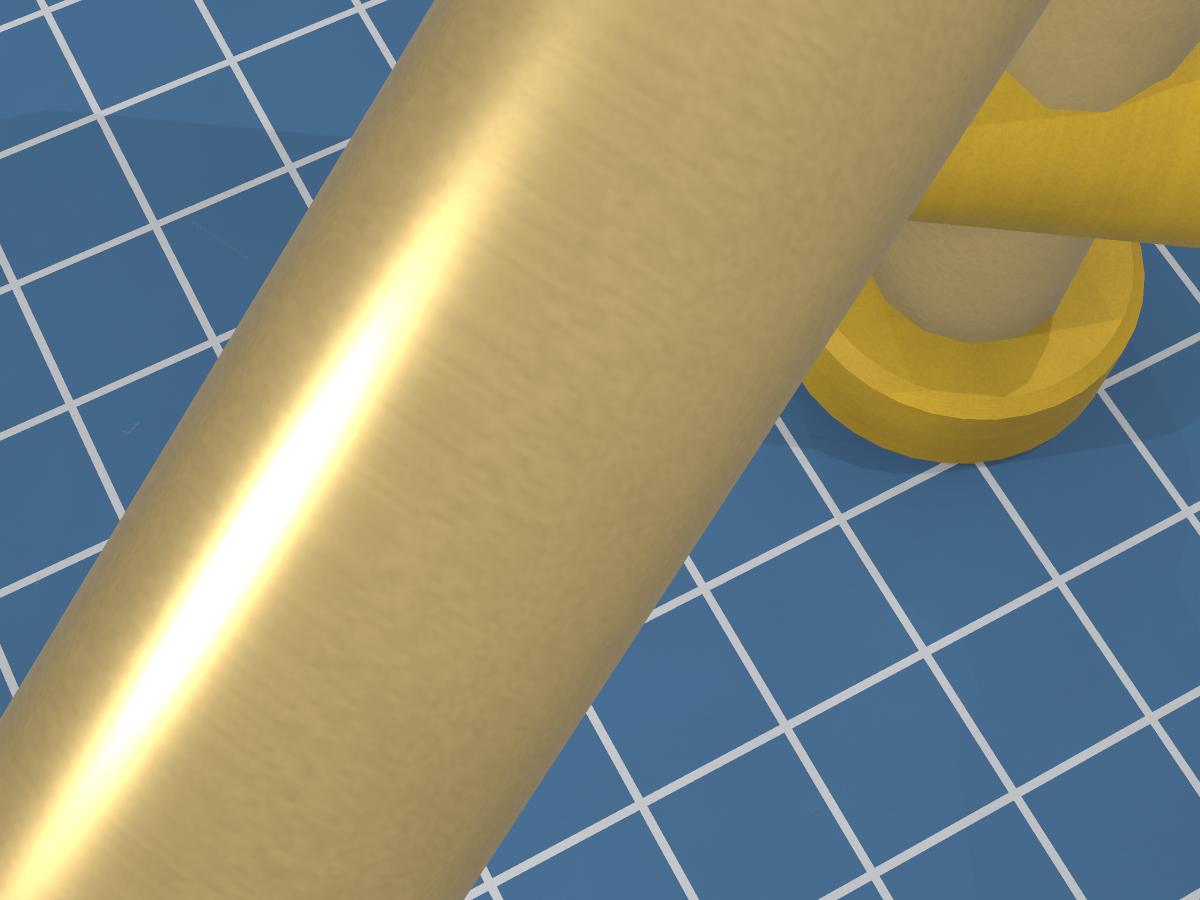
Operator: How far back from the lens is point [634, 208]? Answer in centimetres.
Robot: The picture puts point [634, 208] at a depth of 16.4 cm.
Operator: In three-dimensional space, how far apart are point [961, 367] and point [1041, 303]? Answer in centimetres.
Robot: The estimated distance from point [1041, 303] to point [961, 367] is 2.5 cm.
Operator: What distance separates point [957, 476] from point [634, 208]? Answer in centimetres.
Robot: In the real scene, point [957, 476] and point [634, 208] are separated by 32.1 cm, point to point.
